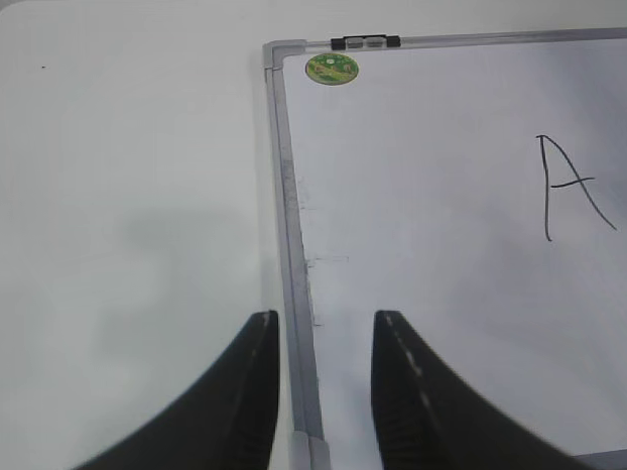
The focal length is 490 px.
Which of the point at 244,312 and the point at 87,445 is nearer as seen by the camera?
the point at 87,445

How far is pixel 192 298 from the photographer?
1.171 ft

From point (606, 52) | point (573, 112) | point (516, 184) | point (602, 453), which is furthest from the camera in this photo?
point (606, 52)

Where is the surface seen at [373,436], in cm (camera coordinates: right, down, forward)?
(3.6, 11.9, 30.0)

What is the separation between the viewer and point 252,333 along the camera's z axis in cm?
10.4

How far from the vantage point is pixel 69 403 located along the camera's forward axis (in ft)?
1.028

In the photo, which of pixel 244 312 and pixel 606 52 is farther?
pixel 606 52

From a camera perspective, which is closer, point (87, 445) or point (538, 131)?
point (87, 445)

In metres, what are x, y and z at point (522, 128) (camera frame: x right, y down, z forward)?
(0.195, -0.099, 0.461)

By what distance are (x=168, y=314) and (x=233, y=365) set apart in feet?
0.899

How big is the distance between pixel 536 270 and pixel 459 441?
1.096 ft

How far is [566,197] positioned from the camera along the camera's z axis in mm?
412

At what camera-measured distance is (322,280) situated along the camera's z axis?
1.190 feet

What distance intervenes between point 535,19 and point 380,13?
0.180 m

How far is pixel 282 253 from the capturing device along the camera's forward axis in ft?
1.237

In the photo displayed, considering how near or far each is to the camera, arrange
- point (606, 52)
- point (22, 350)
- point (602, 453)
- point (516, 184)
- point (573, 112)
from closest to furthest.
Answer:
point (602, 453) → point (22, 350) → point (516, 184) → point (573, 112) → point (606, 52)

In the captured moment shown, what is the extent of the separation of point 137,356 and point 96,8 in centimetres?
44.8

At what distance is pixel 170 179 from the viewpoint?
42.4 centimetres

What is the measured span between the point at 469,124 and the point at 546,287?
0.177 m

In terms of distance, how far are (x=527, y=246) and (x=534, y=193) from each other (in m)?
0.058

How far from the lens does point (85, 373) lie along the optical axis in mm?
325

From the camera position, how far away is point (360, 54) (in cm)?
52.7

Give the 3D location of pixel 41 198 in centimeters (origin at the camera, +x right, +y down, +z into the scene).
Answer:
(-22.2, -3.0, 41.0)
